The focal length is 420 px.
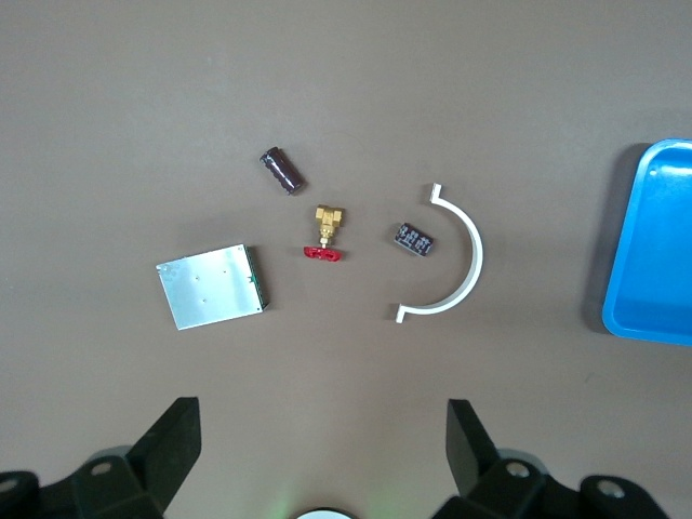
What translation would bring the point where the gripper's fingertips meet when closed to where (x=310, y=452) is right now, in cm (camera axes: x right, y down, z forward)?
(-5.1, 23.8, 50.1)

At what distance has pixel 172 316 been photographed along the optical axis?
24.90 inches

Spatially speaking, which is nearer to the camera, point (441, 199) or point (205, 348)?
point (441, 199)

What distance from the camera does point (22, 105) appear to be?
58.3 cm

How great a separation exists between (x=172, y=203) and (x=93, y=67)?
20.9 cm

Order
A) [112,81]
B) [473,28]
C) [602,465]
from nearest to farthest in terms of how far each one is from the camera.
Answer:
[473,28] → [112,81] → [602,465]

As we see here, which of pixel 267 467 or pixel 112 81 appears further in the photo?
pixel 267 467

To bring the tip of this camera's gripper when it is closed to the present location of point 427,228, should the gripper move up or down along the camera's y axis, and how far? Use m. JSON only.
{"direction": "up", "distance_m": 0.112}

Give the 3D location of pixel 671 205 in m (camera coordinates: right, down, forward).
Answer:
(0.434, -0.078, 0.559)

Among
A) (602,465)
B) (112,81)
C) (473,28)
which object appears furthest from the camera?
(602,465)

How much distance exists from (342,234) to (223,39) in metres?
0.30

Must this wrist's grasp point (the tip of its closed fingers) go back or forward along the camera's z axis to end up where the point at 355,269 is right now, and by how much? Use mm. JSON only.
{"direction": "forward", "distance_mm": 439}

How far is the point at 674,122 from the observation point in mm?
542

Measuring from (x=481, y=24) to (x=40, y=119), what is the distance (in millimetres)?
615

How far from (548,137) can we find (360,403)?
46.5cm

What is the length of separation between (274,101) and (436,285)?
34.0cm

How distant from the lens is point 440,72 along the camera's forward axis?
545 millimetres

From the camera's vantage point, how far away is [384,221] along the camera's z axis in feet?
1.93

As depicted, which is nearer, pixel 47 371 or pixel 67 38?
pixel 67 38

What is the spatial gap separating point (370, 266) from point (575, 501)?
50.5 centimetres

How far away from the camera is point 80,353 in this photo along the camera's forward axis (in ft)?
2.14

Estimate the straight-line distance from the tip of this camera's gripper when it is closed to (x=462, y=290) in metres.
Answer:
0.45

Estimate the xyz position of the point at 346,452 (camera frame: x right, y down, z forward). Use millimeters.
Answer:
(-5, 299, 662)

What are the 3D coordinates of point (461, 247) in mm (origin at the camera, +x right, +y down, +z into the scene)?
(157, -24, 588)

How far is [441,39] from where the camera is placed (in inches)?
21.15

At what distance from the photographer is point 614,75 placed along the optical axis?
0.54m

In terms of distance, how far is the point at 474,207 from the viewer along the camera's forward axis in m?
0.58
